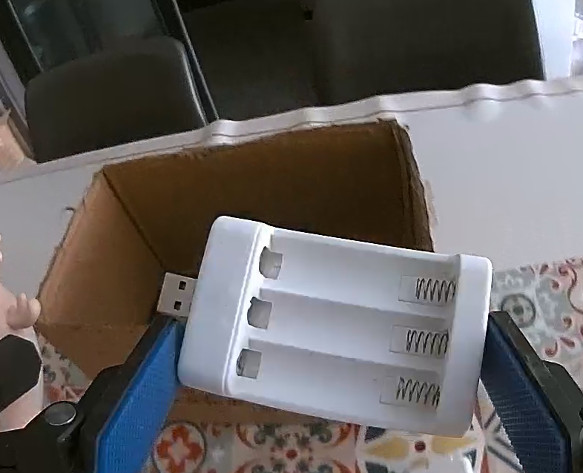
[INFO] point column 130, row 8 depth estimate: 1393 millimeters
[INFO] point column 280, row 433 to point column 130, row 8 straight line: 1531 millimeters
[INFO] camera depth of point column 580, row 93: 488 millimeters
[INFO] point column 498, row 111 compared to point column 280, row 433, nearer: point column 280, row 433
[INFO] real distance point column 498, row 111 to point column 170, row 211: 399 millimeters
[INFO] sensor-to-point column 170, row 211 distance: 360 millimeters
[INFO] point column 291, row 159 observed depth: 310 millimeters
